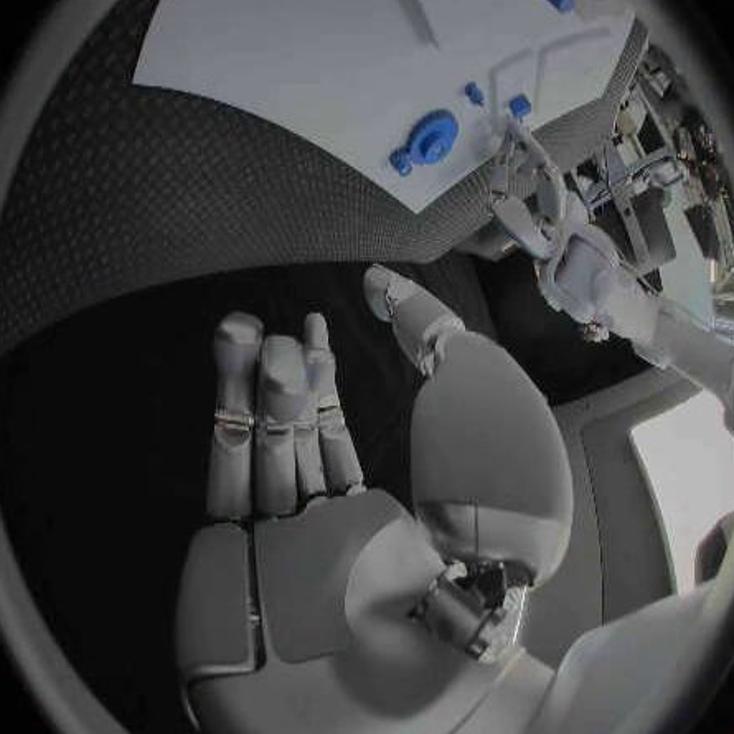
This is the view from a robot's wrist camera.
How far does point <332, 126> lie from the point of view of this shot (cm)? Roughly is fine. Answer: 14
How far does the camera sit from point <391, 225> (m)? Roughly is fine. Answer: 0.36
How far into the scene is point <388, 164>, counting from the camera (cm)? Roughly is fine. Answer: 21
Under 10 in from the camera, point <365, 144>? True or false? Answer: True.
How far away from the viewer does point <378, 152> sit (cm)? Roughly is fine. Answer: 19
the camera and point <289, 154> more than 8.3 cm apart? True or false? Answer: True.
